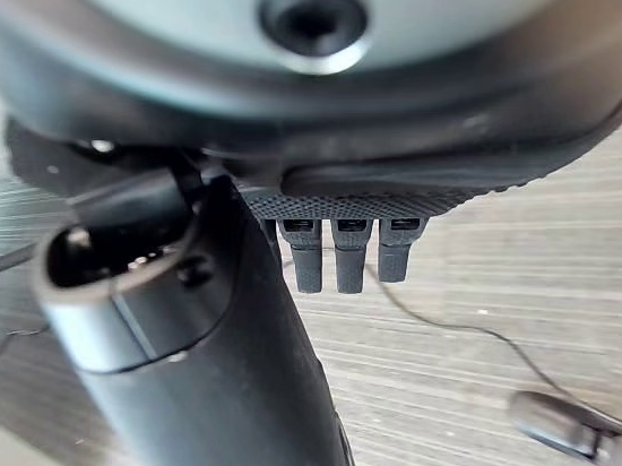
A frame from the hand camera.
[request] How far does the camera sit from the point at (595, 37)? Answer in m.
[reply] 0.050
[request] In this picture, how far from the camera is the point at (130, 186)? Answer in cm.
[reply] 5.7
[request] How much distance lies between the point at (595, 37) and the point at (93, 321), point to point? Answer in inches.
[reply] 3.3
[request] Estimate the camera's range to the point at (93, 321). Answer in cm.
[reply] 5.1
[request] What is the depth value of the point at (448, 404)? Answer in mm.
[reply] 571
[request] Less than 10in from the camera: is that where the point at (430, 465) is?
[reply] No.
